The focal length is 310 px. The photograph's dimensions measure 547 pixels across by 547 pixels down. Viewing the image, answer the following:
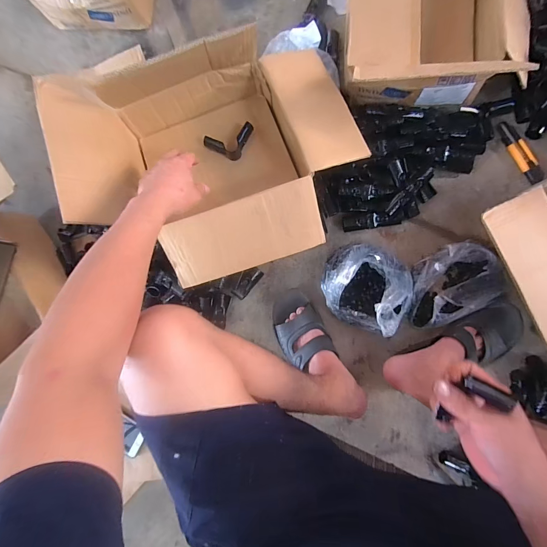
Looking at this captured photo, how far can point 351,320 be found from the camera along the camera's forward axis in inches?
26.33

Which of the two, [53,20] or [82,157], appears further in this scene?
[53,20]

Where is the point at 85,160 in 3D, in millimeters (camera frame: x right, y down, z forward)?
(-320, -193, 533)

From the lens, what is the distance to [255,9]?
2.687 feet

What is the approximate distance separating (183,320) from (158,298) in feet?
1.071

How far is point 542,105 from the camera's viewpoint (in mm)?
673

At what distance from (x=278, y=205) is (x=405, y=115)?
0.381 m

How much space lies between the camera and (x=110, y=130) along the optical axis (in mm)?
600

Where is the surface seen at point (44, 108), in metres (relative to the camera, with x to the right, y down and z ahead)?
(-0.376, -0.271, 0.514)

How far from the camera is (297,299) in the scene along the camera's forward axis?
71.3 centimetres

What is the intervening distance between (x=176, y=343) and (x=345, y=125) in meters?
0.511

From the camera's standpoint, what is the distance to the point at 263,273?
0.740 meters

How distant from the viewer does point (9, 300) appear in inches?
26.68

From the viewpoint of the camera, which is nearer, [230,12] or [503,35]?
[503,35]

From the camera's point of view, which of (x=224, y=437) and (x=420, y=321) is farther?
(x=420, y=321)

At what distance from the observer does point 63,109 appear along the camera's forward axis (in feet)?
1.761

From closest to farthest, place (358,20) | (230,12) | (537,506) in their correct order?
(537,506)
(358,20)
(230,12)

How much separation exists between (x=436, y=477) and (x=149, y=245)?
2.294ft

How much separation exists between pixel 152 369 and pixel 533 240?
65.1 cm

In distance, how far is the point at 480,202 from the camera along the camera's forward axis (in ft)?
2.331

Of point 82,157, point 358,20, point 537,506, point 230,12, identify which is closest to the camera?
point 537,506

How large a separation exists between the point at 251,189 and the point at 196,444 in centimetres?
49.2

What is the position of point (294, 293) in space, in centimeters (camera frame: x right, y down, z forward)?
(4.7, 4.6, 71.6)
